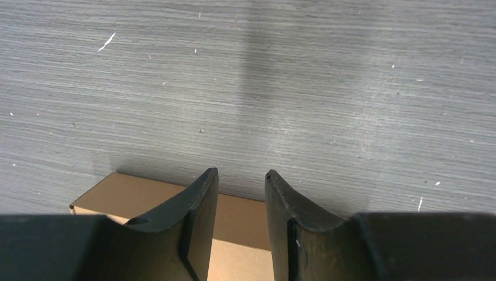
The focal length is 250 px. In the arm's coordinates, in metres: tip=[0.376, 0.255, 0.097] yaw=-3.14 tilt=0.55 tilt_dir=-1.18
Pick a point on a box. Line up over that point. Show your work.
Box: pixel (124, 195)
Where the gripper would land: (262, 131)
Gap right in the picture: about -0.127 m
Gap up in the picture: about -0.065 m
Picture right, in the arm's axes = (cos(yaw), sin(yaw)) = (cos(-3.14), sin(-3.14)) = (-1.000, -0.002)
Picture up, in the arm's axes = (-sin(yaw), cos(yaw)) = (0.002, -1.000)
Move = gap right * picture right + gap up * picture up = -0.127 * (-1.000, -0.002) + (-0.065) * (0.002, -1.000) = (0.127, 0.065) m
Target = tip + move = (0.376, 0.255) + (0.127, 0.065) = (0.503, 0.320) m
Distance to move = sqrt(0.127^2 + 0.065^2) = 0.143 m
Lined up before the move (within 0.02 m)? 0.143 >= 0.02, so no
